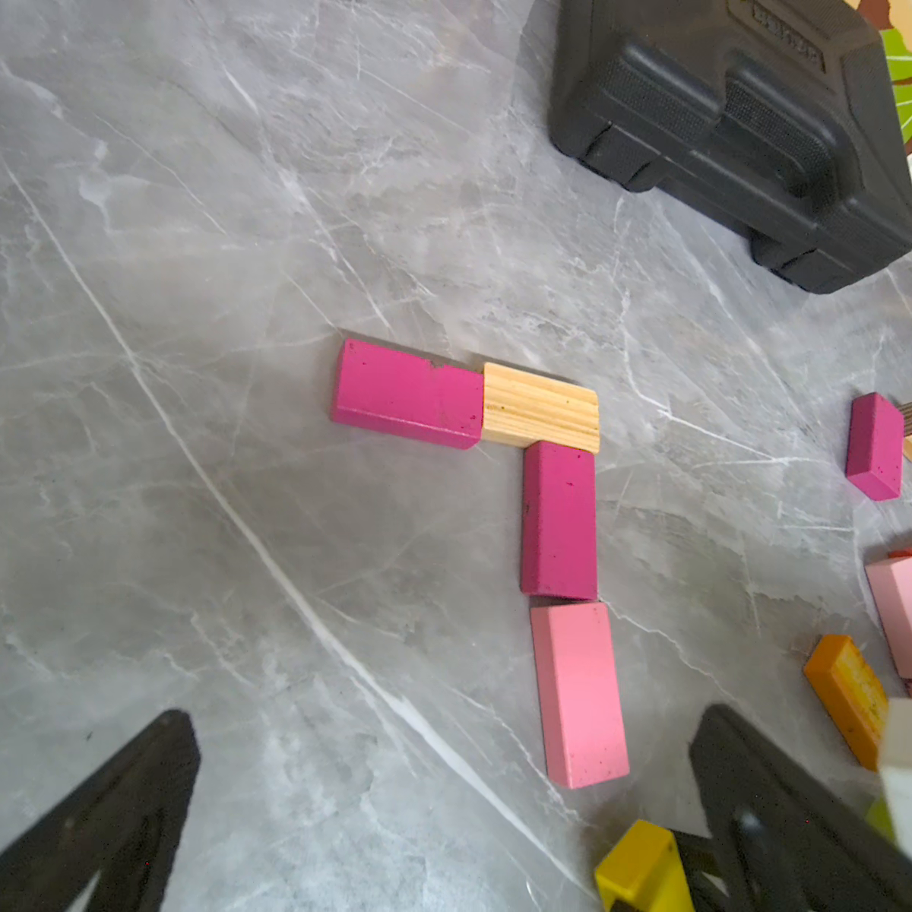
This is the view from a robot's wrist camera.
(1) side-to-side offset of the yellow block at pixel (639,865) from fingertips
I need it in cm.
Solution: 7 right
(2) side-to-side offset of the magenta block at pixel (557,517) from fingertips
I need it in cm.
Solution: 5 right
(3) Along the approach vector, what's the offset from the TCP to the magenta block at pixel (557,517)? I need it in cm.
Solution: 12
(4) As viewed from the wrist camera, by how much is the yellow block at pixel (639,865) above or below the gripper's line? I need it in cm.
Solution: 12 down
(5) In the direction the fingers point, how far is the yellow block at pixel (639,865) ahead of the jaws? I need it in cm.
Solution: 4
